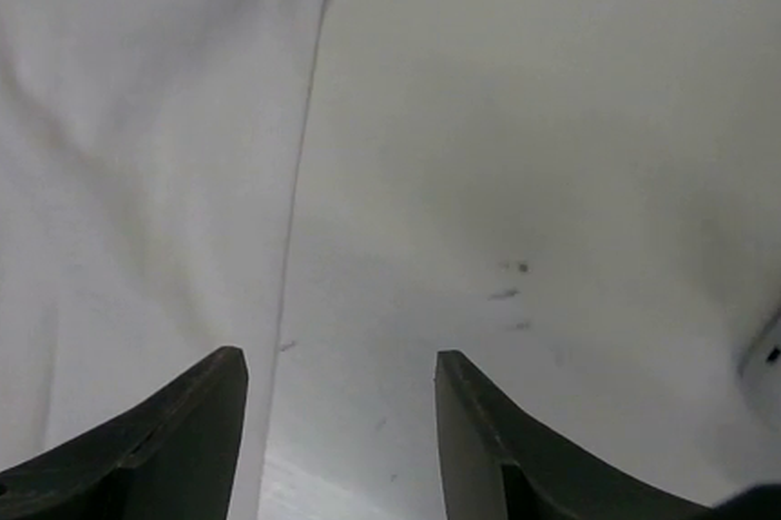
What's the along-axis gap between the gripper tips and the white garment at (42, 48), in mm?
Around 113 mm to go.
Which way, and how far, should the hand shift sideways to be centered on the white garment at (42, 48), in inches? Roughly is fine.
About 4 in to the left.
